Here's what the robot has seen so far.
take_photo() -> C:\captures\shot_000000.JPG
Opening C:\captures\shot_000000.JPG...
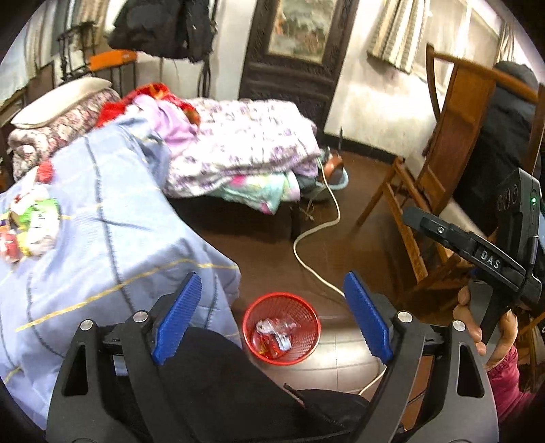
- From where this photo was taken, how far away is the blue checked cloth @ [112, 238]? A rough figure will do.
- ~22 centimeters.
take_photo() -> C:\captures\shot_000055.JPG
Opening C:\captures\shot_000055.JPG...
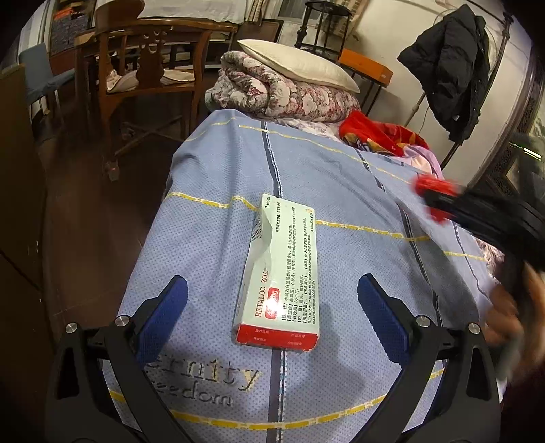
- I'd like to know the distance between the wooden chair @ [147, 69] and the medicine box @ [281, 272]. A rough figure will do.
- ~80 centimeters.
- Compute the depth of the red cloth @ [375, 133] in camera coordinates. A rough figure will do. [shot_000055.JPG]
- ~86 centimeters.
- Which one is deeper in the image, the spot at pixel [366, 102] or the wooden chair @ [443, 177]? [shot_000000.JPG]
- The spot at pixel [366, 102].
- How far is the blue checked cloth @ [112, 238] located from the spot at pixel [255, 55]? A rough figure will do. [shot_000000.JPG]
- ~127 centimeters.
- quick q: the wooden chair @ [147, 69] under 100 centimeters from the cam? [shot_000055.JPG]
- Yes.
